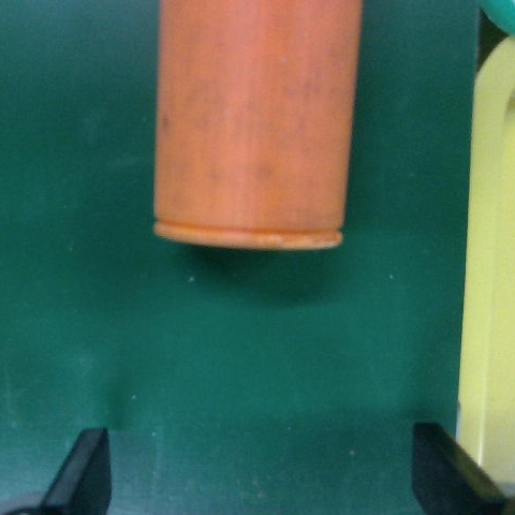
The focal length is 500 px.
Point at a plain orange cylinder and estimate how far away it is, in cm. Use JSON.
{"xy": [258, 74], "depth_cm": 10.7}
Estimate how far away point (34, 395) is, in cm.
14.8
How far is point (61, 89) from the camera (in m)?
0.134
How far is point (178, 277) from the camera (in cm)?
14.4
